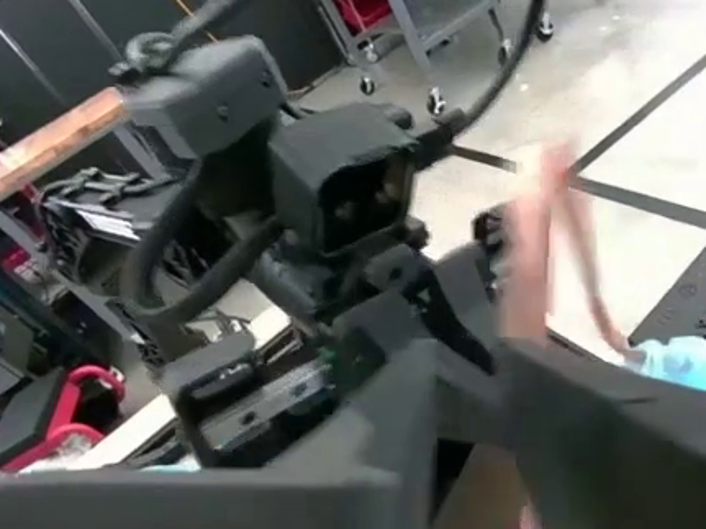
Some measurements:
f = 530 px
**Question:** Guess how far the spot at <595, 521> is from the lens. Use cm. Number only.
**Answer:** 6

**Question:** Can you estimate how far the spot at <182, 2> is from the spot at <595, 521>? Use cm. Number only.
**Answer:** 507

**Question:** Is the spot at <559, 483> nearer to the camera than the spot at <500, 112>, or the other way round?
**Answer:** spot at <559, 483>

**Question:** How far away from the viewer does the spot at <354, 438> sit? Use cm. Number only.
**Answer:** 6

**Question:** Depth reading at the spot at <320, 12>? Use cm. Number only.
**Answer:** 472

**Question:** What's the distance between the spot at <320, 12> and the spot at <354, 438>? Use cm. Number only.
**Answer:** 517

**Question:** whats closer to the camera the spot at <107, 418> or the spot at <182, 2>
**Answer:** spot at <107, 418>

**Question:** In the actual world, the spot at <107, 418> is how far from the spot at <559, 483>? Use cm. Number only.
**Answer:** 253

